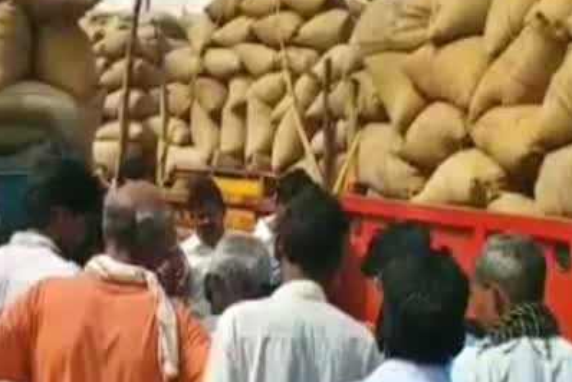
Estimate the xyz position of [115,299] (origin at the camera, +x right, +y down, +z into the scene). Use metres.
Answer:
(-0.36, 0.23, 3.66)

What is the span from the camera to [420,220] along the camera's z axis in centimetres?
554

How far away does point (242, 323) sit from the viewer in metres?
3.49

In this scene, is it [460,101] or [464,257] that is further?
[460,101]

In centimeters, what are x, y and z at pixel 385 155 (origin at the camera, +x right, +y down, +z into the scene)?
(40, -14, 698)

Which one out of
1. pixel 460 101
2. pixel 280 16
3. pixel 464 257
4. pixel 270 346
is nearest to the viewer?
pixel 270 346

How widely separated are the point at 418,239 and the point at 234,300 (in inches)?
23.3

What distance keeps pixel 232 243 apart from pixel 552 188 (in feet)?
4.36

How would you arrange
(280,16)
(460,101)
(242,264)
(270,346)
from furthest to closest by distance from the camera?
1. (280,16)
2. (460,101)
3. (242,264)
4. (270,346)

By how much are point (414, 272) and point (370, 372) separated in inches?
26.8

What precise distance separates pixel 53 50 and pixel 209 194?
131 inches

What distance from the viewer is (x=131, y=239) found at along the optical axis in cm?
373

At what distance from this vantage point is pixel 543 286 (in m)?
3.78

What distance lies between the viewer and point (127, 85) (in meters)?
11.5

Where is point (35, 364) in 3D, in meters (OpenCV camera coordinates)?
(-0.54, 0.37, 3.69)

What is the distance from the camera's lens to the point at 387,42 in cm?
704

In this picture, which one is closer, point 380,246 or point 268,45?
point 380,246

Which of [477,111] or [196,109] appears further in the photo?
[196,109]

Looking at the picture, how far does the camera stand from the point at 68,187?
418 cm

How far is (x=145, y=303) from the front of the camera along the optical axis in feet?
12.0

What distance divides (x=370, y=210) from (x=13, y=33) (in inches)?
148

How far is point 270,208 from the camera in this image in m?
8.01

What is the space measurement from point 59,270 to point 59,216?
0.57 feet
